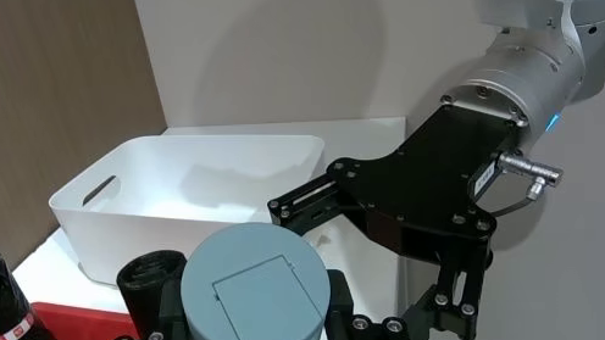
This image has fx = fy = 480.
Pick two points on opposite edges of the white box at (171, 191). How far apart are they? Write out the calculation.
Real span ≈ 31.5 cm
Opposite edges: (68, 236), (306, 135)
Apparent span = √((306 − 68)² + (236 − 135)²) = 259 px
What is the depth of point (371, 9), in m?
0.809
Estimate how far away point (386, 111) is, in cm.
88.0
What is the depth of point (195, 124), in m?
1.008
